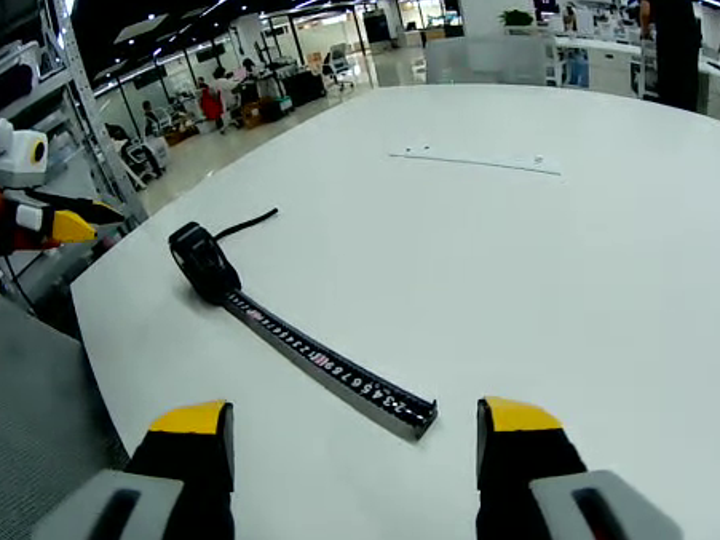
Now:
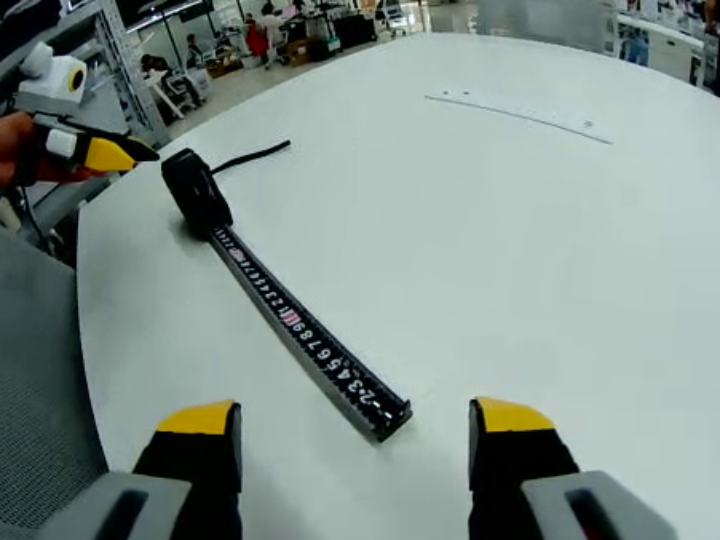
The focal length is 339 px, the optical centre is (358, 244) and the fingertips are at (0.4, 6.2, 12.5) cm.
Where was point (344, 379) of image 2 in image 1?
[378, 398]
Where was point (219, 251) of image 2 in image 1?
[236, 313]
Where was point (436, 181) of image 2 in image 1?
[415, 234]
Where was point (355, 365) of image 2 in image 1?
[384, 385]
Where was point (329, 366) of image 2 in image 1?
[363, 391]
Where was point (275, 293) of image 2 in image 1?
[300, 342]
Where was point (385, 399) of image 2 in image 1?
[414, 405]
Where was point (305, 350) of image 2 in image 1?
[341, 382]
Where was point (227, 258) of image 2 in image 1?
[246, 318]
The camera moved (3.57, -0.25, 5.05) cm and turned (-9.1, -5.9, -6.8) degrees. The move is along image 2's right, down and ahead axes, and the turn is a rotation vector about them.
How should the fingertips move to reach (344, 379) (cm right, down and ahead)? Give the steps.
Same point in image 1: (378, 398)
Lens distortion: small
With the camera's turn undone = (378, 398) rotated by (9.1, 5.9, 6.8) degrees = (397, 341)
Shift in x = 397 - 344 = 53 px
Pixels from centre = 397 - 358 = 39 px
Depth = (focal length × move right - pixels from centre × move ahead) / shift = (339 × 3.57 - 39 × 5.05) / 53 = (1210.23 - 196.95) / 53 = 1013.28 / 53 = 19.1 cm
Right of the camera ≈ -0.9 cm
Down from the camera ≈ 8.1 cm
From the fingertips = (right, down, depth) - fingertips = (-0.9, 8.1, 19.1) - (0.4, 6.2, 12.5) = (-1.3, 1.9, 6.6) cm
Between the fingers? no
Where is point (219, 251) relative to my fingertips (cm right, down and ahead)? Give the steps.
Same point in image 1: (236, 313)
Lens distortion: small
With the camera's turn undone = (236, 313) rotated by (9.1, 5.9, 6.8) degrees = (272, 245)
Shift in x = 272 - 219 = 53 px
Pixels from centre = 272 - 358 = -86 px
Depth = (focal length × move right - pixels from centre × move ahead) / shift = (339 × 3.57 - (-86) × 5.05) / 53 = (1210.23 - (-434.3)) / 53 = 1644.53 / 53 = 31.0 cm
Right of the camera ≈ -13.5 cm
Down from the camera ≈ 0.7 cm
From the fingertips = (right, down, depth) - fingertips = (-13.5, 0.7, 31.0) - (0.4, 6.2, 12.5) = (-13.9, -5.5, 18.5) cm
Between the fingers? no
